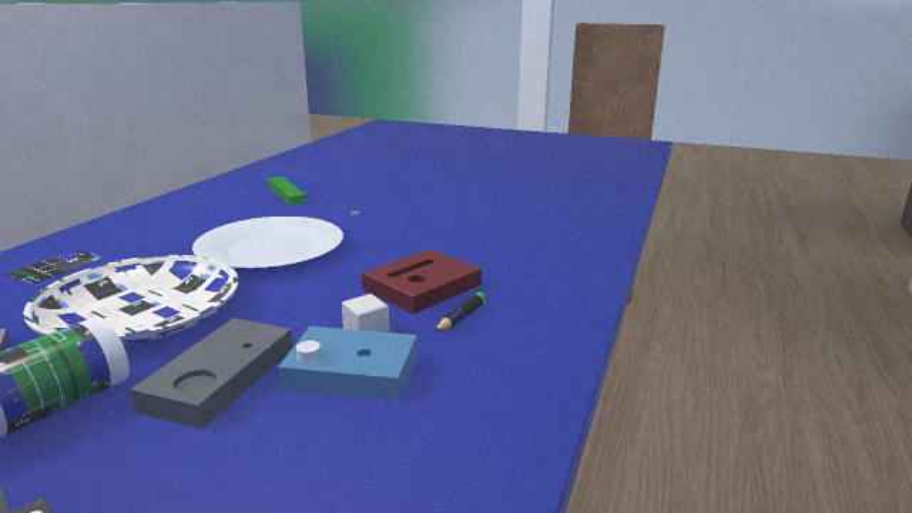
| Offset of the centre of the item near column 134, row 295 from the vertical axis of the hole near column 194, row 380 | 191 millimetres |
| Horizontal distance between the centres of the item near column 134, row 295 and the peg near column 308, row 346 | 228 millimetres |
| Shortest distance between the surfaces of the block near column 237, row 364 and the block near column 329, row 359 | 15 millimetres |
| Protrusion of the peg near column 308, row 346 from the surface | 10 millimetres |
